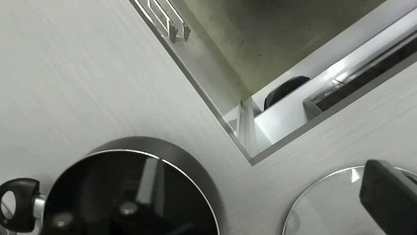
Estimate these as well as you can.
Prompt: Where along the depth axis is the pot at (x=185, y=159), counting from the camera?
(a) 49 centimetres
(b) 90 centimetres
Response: a

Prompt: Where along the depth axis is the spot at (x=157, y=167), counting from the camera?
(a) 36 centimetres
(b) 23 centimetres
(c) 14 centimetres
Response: c

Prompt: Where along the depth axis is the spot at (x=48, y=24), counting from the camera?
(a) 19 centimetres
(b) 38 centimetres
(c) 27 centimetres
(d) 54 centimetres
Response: d

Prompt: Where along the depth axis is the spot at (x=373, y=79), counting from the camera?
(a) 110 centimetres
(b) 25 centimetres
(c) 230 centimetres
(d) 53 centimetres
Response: d

